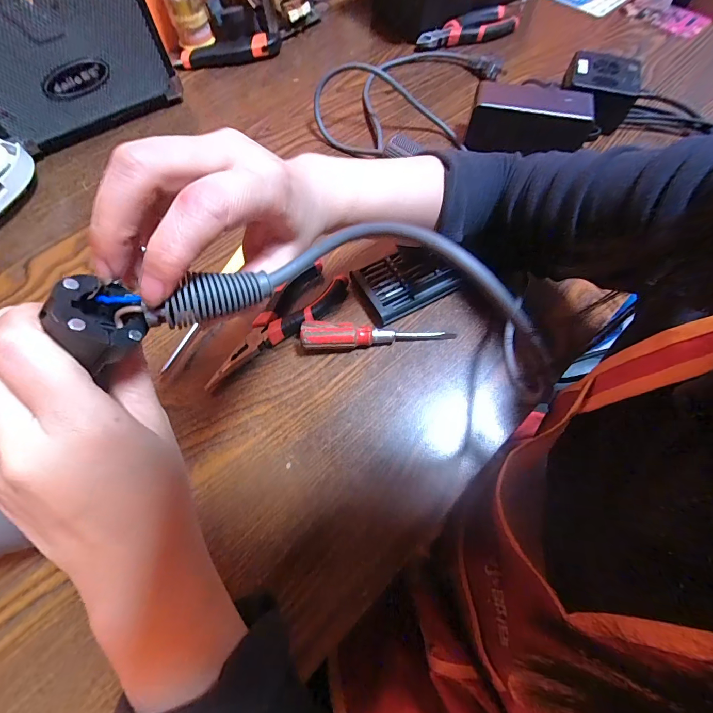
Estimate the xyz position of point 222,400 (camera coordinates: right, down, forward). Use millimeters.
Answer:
(-117, 38, 316)

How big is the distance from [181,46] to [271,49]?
0.134 meters

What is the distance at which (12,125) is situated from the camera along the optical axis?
0.398 metres

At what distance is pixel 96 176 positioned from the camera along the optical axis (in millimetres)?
415

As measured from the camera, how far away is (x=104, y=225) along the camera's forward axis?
126mm

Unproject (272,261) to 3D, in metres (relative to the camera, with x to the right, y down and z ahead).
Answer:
(-0.042, -0.047, 0.180)

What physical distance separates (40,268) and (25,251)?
0.106ft

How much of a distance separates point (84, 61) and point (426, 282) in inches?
17.32

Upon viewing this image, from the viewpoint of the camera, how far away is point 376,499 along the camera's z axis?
0.282 m

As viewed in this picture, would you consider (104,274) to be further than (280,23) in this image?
No

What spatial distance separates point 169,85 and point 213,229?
0.472 m

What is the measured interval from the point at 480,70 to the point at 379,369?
0.440 m

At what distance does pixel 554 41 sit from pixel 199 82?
49.5 cm

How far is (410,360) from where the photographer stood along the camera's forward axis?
1.091 ft

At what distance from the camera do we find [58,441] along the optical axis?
12.2cm

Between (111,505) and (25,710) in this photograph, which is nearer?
(111,505)

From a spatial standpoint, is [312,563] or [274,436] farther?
[274,436]

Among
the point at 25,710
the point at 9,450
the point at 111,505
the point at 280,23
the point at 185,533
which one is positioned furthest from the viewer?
the point at 280,23

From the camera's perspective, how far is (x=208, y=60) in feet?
1.619

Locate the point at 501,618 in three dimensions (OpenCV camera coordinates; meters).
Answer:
(0.135, 0.243, 0.337)

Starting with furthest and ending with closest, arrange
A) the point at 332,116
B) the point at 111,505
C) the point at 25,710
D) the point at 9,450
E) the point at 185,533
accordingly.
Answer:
the point at 332,116 → the point at 25,710 → the point at 185,533 → the point at 111,505 → the point at 9,450

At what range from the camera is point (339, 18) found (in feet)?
1.756

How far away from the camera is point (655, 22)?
517 mm
